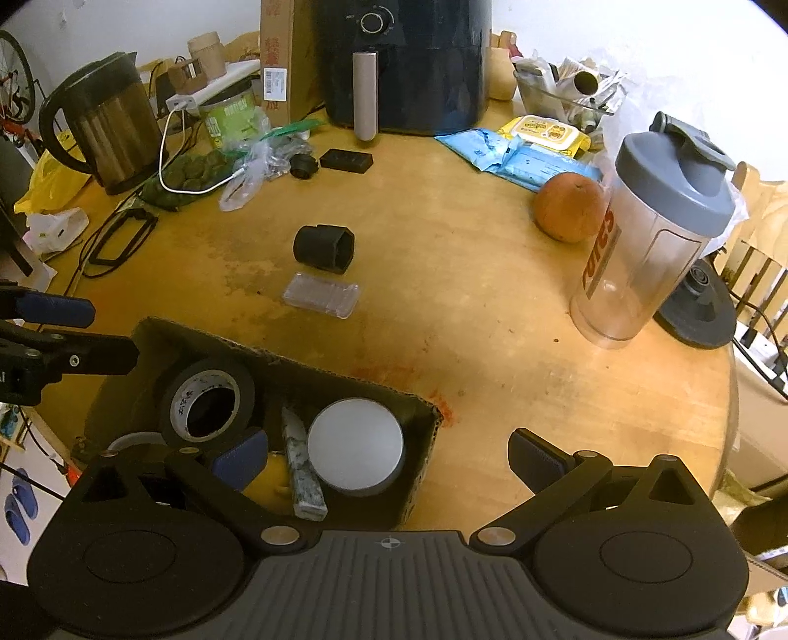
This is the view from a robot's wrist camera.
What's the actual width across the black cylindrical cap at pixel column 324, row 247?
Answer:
4.2 centimeters
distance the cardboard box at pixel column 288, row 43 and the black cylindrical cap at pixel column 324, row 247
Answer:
37.3 centimeters
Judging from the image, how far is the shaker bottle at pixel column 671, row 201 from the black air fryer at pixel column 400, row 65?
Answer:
41.0 centimeters
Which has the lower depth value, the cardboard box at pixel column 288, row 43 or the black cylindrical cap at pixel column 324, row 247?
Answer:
the black cylindrical cap
